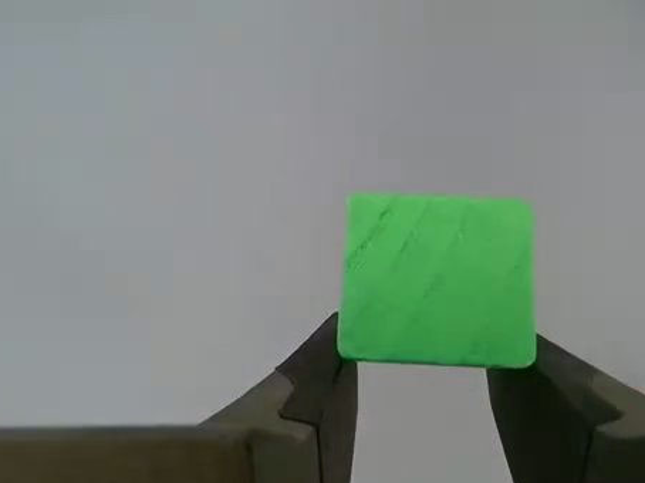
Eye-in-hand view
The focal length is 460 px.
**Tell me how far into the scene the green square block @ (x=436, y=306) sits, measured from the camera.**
Roughly 7.3 cm.

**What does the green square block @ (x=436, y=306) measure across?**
My estimate is 3.0 cm.

